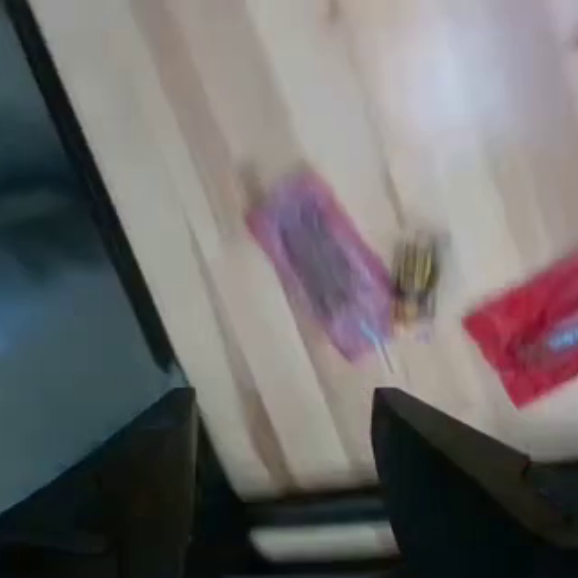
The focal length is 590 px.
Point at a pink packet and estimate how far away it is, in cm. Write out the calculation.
Position in the image: (331, 270)
Endpoints: (271, 190), (380, 342)
Apparent size = sqrt((380 - 271)^2 + (342 - 190)^2) = 187 px
True size ≈ 11.0 cm
Distance from the camera = focal length * true size / apparent size = 590 * 11.0 / 187 = 34.7 cm
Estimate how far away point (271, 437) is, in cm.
40.2
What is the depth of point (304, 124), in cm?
32.4
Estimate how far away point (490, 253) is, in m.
0.302
